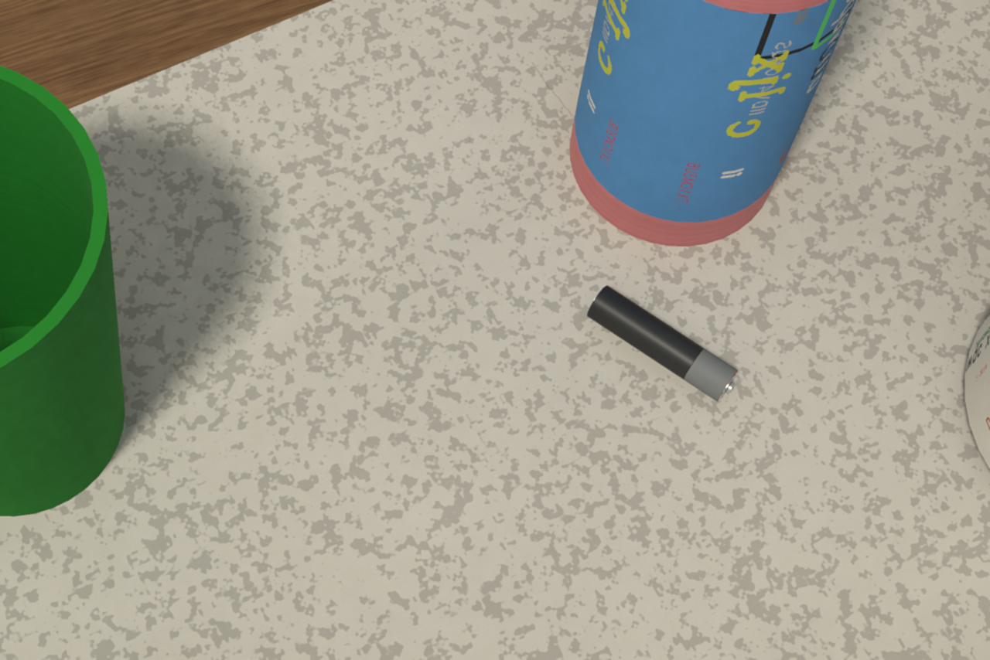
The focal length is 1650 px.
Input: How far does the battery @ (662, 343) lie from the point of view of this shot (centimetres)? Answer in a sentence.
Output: That's 45.4 cm.
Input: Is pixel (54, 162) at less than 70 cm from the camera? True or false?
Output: True
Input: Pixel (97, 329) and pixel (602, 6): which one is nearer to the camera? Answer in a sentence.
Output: Pixel (97, 329) is nearer the lens.
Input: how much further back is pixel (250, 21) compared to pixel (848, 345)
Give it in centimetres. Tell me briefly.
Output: About 94.9 cm further away.
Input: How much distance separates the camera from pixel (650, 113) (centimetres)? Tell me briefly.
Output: Maybe 42.2 cm.
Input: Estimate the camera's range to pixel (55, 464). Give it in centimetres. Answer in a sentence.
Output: It's roughly 40.1 cm from the lens.
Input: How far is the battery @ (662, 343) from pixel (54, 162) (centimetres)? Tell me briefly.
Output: Roughly 17.2 cm.
